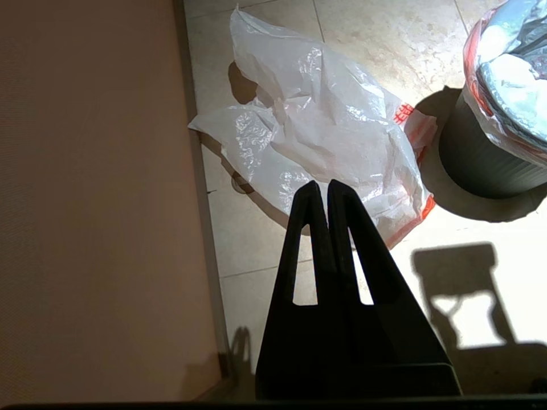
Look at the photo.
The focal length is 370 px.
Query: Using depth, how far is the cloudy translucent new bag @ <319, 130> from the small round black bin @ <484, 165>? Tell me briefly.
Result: Approximately 11 inches.
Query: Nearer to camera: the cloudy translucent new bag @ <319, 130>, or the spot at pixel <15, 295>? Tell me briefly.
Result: the spot at pixel <15, 295>
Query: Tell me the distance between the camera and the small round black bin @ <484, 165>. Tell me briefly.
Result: Around 23 inches.
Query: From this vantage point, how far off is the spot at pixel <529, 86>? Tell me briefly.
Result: Roughly 18 inches.
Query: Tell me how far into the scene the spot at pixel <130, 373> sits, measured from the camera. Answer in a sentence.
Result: The depth is 14 inches.
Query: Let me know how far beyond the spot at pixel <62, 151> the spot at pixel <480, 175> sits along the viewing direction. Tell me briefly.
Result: Estimated 12 inches.
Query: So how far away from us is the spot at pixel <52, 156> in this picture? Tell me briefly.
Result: Depth: 12 inches.
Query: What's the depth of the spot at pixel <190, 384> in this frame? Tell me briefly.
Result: Roughly 19 inches.
